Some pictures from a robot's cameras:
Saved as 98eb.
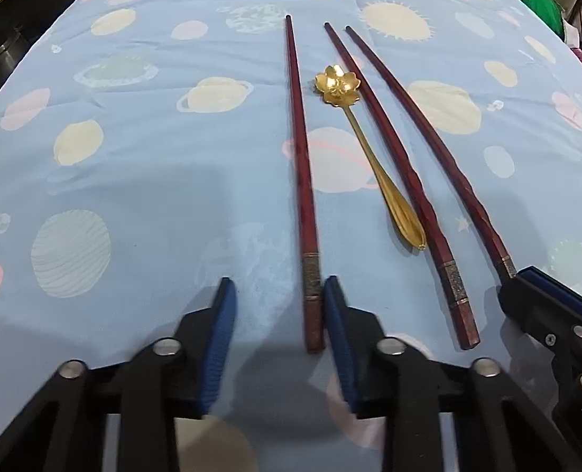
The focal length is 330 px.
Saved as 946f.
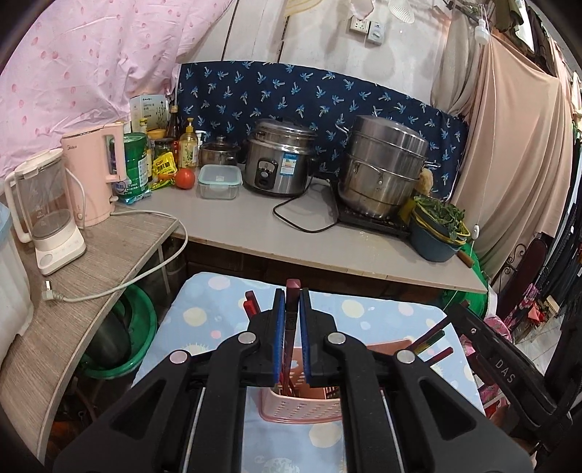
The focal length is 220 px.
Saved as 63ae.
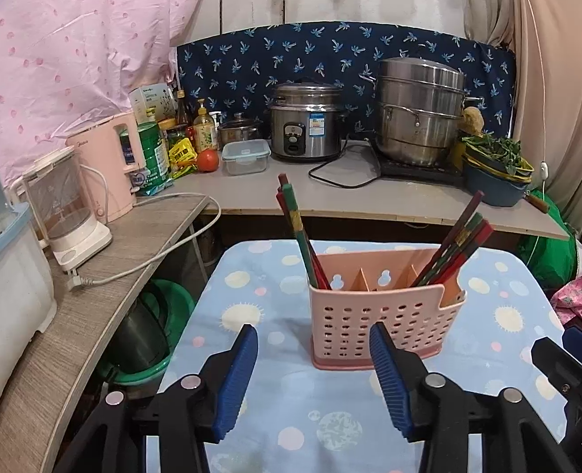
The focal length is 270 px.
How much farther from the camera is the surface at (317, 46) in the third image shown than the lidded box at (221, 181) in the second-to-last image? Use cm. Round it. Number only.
20
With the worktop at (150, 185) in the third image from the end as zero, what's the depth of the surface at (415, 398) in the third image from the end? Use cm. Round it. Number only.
-8
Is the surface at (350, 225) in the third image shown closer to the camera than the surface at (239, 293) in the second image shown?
No.
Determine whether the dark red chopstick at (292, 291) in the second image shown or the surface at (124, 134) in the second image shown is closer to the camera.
dark red chopstick at (292, 291) in the second image shown
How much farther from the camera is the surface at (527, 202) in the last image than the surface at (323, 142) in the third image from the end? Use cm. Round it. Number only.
51
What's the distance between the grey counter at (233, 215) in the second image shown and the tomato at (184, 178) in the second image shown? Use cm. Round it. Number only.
25
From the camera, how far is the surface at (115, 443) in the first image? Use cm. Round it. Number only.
10
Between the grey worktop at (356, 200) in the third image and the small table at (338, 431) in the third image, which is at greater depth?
grey worktop
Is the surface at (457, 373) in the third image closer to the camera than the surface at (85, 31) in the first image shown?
No.
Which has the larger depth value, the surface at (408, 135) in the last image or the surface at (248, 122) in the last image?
surface at (248, 122) in the last image
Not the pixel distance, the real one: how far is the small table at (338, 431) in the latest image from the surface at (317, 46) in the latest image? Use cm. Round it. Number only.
115
